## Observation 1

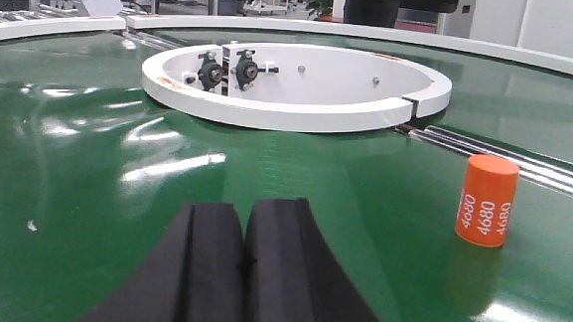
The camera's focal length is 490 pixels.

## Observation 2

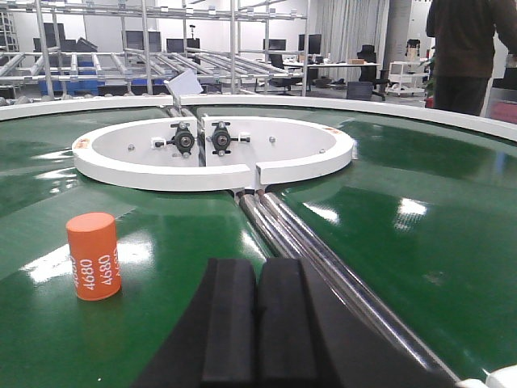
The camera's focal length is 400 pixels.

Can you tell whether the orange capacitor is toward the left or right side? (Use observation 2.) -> left
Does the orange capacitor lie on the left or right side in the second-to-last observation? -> right
